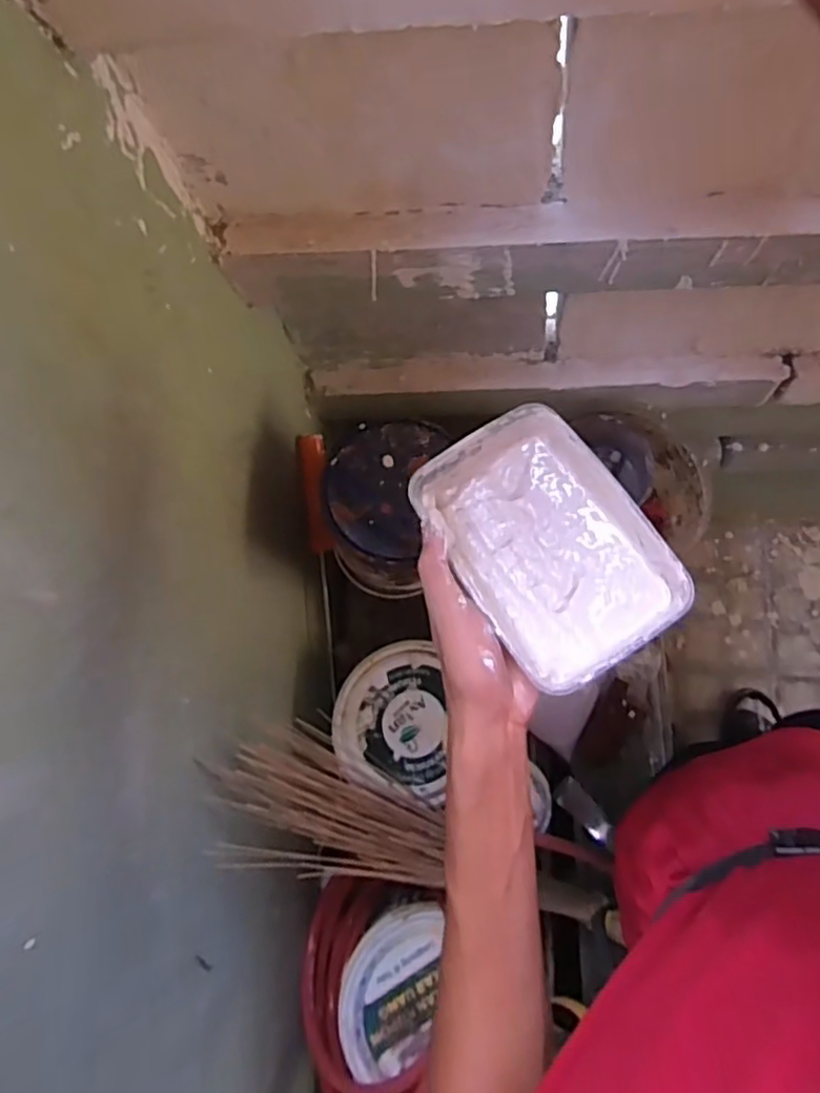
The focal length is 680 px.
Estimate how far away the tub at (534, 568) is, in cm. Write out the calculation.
Endpoints: (465, 436), (628, 659)
Actual size ≈ 17.8 cm
Apparent size = √((628 − 465)² + (659 − 436)²) = 276 px
Depth = focal length × actual size ÷ apparent size = 680 × 17.8 ÷ 276 = 43.9 cm
